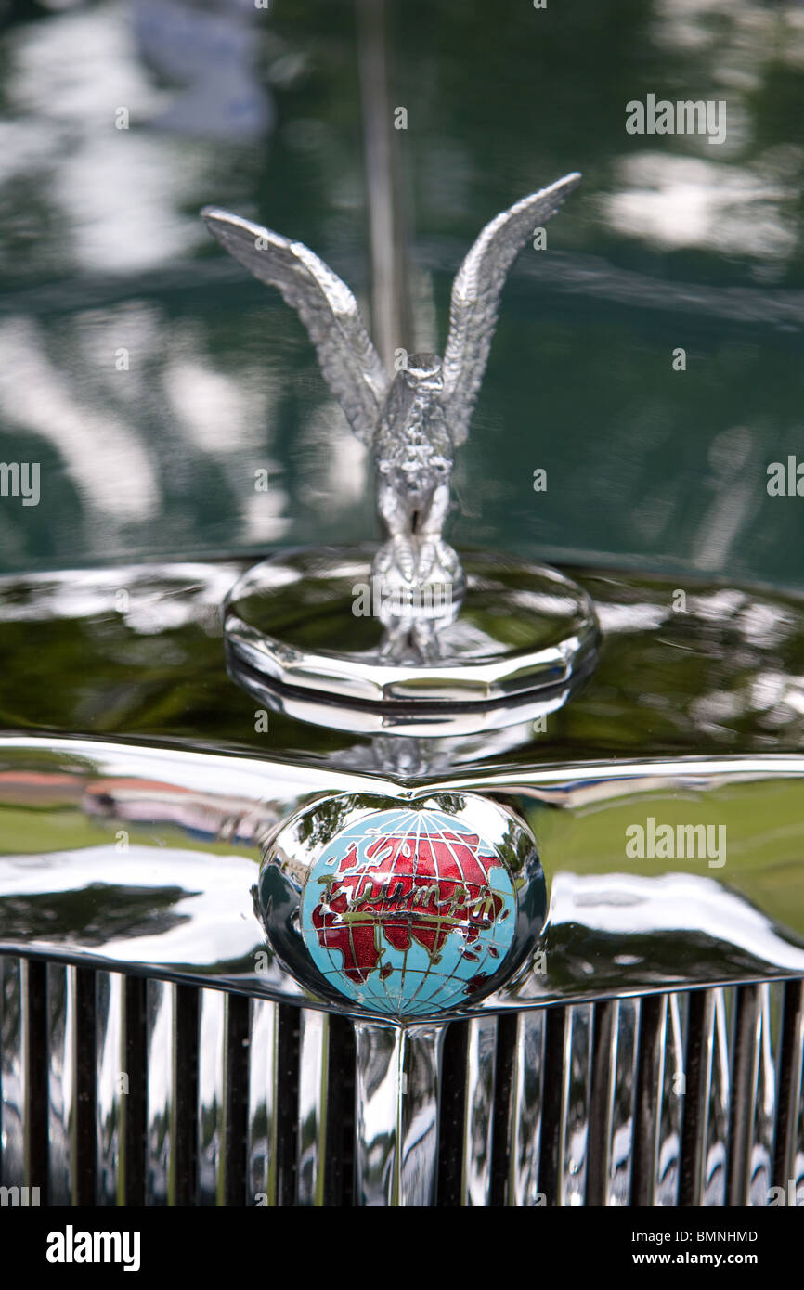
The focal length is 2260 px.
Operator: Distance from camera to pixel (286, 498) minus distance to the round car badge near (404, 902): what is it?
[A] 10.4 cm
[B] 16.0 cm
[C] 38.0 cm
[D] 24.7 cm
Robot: B
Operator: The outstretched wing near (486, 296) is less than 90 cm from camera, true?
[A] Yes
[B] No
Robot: A
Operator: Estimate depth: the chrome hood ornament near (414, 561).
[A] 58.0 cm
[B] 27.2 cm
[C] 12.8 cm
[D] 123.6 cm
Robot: A
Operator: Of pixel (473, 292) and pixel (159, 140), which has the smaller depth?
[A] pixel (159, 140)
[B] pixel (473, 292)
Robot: B
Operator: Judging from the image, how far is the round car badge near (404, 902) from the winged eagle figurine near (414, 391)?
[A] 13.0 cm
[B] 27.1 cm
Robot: A
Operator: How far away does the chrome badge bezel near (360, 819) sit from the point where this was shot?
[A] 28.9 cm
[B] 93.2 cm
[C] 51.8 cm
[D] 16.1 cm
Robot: C
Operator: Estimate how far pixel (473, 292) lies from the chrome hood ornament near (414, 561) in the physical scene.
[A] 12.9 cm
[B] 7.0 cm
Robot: B
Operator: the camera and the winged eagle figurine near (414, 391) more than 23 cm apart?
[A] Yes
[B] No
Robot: A
